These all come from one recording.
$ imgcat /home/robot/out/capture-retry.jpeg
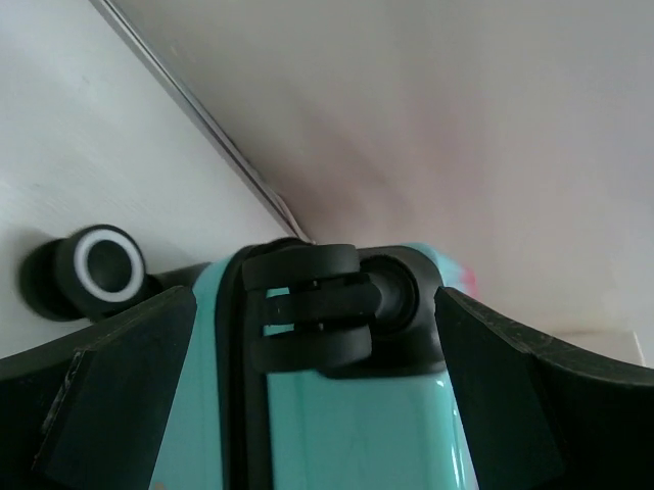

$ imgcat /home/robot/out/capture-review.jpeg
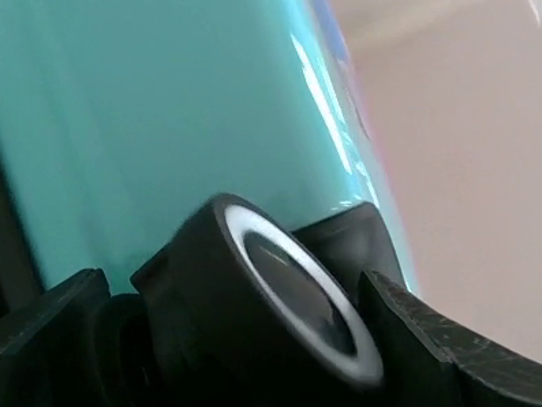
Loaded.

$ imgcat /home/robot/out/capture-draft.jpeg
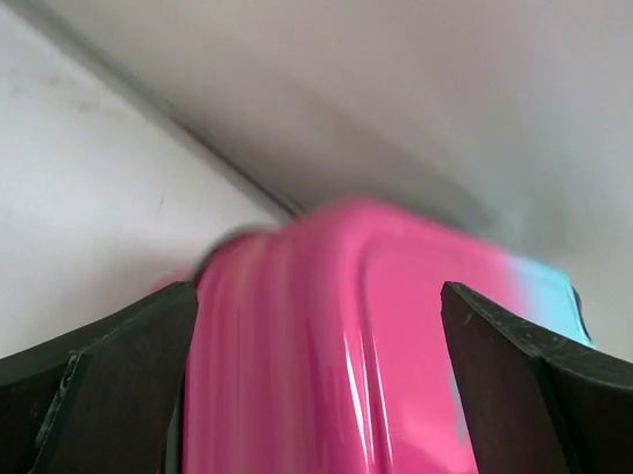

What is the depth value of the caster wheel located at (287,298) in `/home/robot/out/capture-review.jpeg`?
It's about 0.105 metres away.
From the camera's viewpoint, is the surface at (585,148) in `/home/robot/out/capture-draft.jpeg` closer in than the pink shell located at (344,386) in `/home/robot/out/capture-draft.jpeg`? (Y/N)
N
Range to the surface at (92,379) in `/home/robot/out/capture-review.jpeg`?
Approximately 0.102 metres.
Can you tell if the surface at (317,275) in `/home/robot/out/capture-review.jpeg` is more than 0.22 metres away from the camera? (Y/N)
N
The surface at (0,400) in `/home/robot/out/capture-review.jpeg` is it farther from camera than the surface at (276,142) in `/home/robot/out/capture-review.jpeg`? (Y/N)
N
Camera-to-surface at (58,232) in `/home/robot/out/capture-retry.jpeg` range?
Roughly 0.262 metres from the viewpoint.
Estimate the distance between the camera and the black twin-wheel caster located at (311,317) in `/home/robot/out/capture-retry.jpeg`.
The black twin-wheel caster located at (311,317) in `/home/robot/out/capture-retry.jpeg` sits about 0.159 metres away.
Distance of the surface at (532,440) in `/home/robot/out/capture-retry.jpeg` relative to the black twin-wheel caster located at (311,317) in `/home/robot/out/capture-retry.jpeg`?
About 0.093 metres.
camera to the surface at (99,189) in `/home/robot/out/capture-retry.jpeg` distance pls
Around 0.294 metres.
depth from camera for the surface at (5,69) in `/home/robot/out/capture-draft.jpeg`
0.338 metres from the camera.
